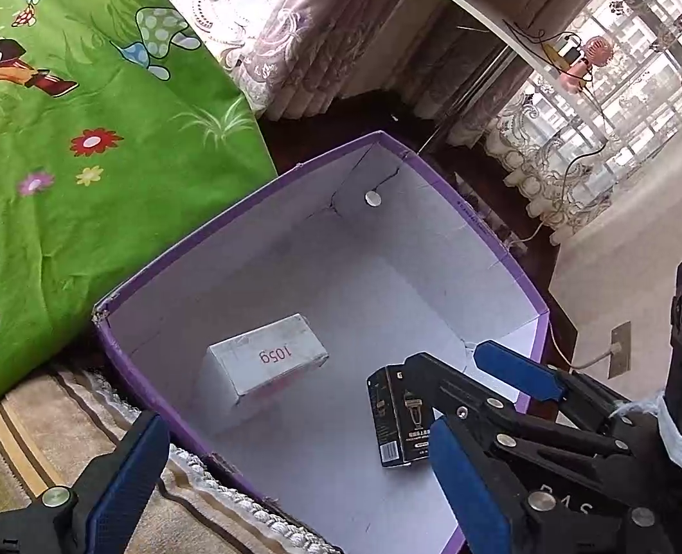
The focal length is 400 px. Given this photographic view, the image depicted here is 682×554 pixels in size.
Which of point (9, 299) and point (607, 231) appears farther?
point (607, 231)

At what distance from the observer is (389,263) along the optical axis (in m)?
0.435

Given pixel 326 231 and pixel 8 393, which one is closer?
pixel 8 393

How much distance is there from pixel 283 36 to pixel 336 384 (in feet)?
3.003

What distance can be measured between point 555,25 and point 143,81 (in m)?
1.468

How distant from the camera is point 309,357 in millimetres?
225

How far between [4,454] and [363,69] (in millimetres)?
1471

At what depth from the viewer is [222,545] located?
0.351 ft

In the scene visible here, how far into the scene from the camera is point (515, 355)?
0.210 meters

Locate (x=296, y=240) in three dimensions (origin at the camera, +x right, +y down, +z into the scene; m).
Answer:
(-0.043, -0.036, 0.385)

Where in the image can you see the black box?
[399,419]

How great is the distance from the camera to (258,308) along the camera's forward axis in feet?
1.071

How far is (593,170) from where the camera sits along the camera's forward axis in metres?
1.353

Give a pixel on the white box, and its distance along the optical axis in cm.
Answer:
(267,358), 21.4 cm

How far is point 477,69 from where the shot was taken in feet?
4.363

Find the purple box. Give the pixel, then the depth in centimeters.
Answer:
(509, 264), 35.9 centimeters

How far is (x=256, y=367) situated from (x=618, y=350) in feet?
4.291

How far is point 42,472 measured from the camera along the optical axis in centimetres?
9.9

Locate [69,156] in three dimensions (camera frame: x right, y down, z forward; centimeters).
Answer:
(-17.1, -8.2, 20.3)

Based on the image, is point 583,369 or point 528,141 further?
point 528,141
